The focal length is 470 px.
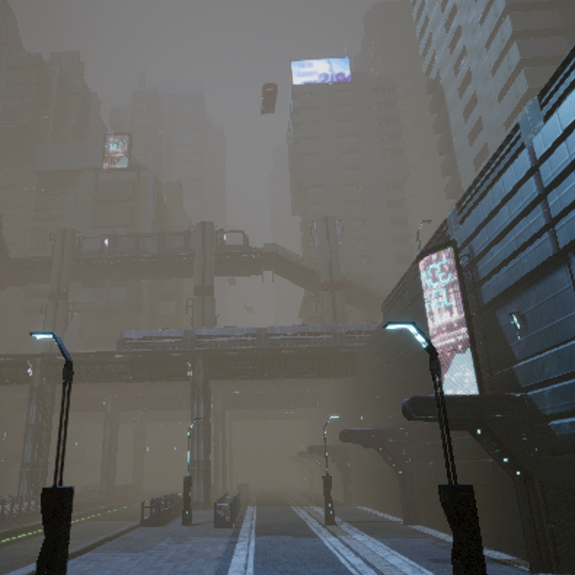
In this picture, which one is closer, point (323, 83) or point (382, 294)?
point (382, 294)

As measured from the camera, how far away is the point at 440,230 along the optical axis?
2276cm

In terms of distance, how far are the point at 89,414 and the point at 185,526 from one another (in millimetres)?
51382

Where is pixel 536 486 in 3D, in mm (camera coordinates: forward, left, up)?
(14241, -7059, -5810)

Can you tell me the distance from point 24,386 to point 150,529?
34294mm

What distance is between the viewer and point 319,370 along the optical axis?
37.8 meters

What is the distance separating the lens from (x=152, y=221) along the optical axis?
229ft

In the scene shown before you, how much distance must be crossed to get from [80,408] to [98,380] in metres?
21.0

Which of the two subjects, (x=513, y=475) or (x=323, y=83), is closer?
(x=513, y=475)

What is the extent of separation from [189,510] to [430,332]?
15271 mm

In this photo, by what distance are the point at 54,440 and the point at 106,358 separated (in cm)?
4029

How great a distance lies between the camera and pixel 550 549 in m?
13.6

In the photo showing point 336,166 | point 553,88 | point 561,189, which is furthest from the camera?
point 336,166

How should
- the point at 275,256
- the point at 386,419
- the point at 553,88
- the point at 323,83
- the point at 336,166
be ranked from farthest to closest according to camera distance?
the point at 323,83 > the point at 336,166 > the point at 275,256 > the point at 386,419 > the point at 553,88

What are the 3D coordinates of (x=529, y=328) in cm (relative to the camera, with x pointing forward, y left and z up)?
(1553, -731, -133)

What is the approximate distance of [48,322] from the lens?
48.0 meters

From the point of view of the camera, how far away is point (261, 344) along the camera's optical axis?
37.4 m

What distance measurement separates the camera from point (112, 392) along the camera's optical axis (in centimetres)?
5350

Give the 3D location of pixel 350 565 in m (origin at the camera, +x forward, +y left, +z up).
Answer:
(14.14, -1.86, -8.54)

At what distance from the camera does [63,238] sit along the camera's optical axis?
51.8m

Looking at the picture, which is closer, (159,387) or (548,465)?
(548,465)

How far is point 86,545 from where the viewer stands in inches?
761

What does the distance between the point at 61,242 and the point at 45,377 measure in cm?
2103
